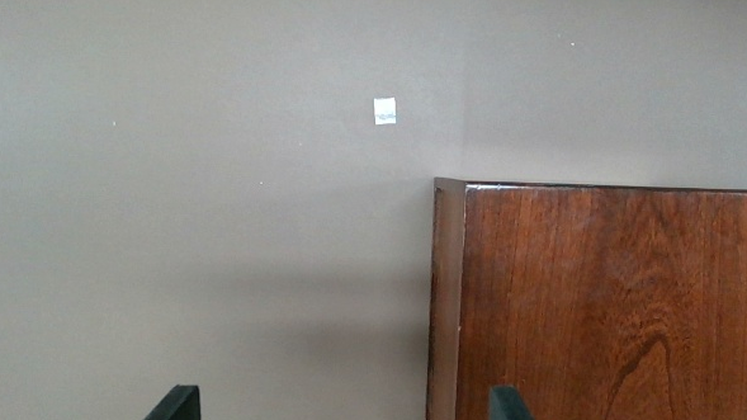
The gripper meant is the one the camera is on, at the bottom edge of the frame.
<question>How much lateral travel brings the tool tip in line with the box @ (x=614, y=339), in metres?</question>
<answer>About 0.194 metres right.</answer>
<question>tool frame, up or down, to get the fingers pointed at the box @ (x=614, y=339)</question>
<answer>Move the gripper down.</answer>
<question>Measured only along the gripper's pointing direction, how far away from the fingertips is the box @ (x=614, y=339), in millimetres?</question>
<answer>Approx. 210 millimetres.</answer>
